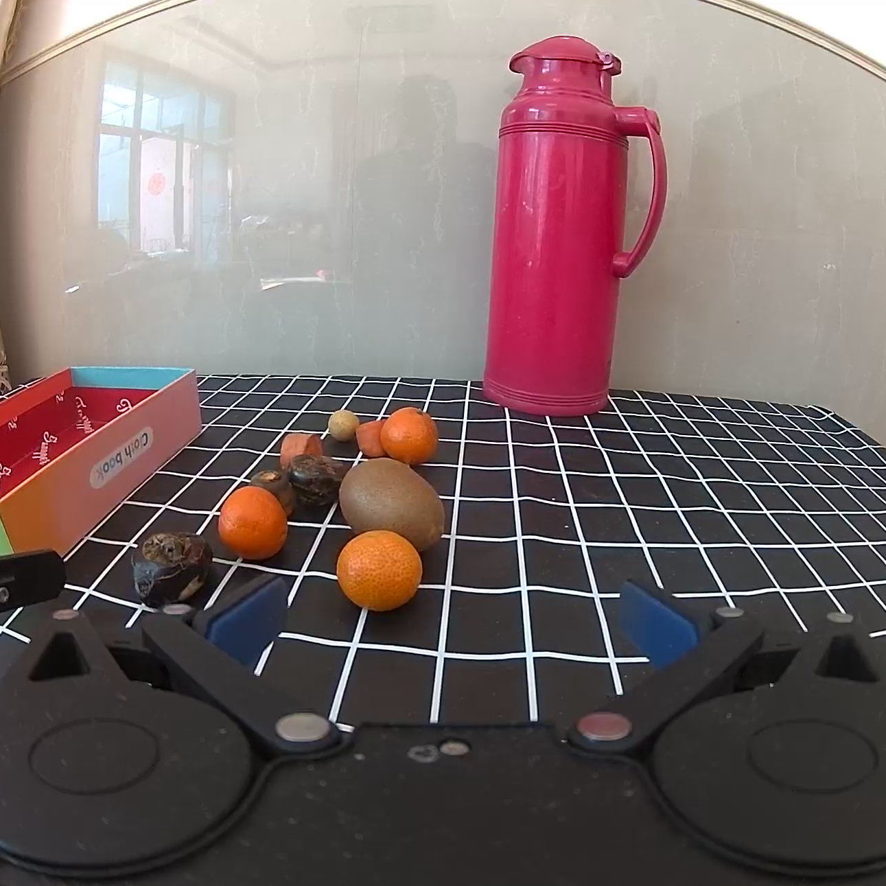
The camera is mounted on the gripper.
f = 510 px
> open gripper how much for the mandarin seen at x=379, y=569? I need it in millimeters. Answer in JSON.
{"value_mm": 41}
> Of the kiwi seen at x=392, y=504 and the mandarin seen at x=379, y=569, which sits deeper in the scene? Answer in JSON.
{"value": "kiwi"}
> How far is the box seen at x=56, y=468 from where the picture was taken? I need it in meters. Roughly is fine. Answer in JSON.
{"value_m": 0.24}
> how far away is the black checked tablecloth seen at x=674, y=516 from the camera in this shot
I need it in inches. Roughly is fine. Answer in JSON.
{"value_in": 13}
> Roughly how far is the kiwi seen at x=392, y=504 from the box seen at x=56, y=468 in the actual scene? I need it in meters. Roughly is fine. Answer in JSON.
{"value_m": 0.21}
